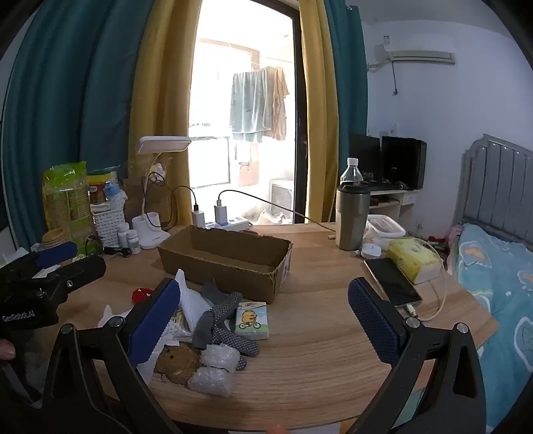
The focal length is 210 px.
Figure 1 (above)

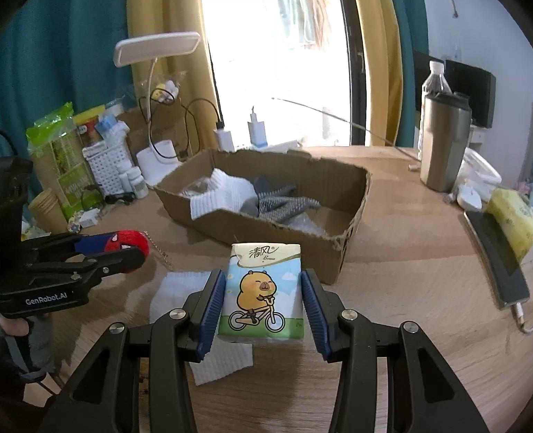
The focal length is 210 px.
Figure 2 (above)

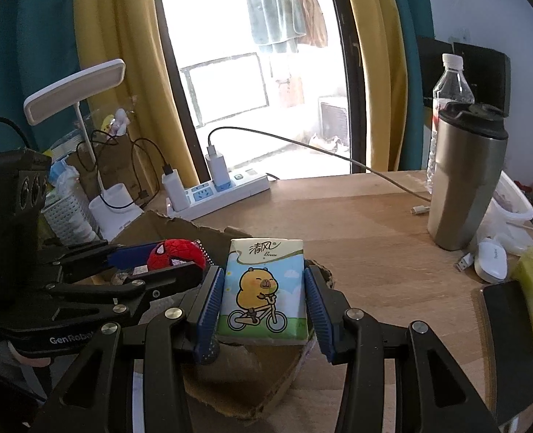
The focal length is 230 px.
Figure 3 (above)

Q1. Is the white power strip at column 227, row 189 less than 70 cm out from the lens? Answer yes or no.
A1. Yes

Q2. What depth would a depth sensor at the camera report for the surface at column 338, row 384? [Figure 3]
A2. 14.2 cm

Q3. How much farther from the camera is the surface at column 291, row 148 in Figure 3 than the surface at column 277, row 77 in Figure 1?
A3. 53.6 cm

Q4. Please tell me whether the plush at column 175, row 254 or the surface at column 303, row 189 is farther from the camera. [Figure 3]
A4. The surface at column 303, row 189

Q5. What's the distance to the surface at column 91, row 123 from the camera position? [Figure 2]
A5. 31.1 cm

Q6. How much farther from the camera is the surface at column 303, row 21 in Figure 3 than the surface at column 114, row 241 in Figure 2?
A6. 89.9 cm

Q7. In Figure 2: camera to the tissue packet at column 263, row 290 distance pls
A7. 11.3 cm

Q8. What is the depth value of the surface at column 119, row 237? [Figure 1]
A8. 46.9 cm

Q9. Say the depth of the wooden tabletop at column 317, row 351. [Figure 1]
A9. 23.3 cm

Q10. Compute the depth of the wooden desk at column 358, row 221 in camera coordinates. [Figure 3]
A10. 29.4 cm

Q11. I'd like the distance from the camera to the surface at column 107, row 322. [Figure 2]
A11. 17.3 cm

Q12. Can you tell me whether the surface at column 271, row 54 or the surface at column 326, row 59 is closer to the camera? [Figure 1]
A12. The surface at column 326, row 59

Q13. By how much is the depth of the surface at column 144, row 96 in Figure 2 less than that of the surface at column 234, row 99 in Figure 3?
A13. 144.2 cm

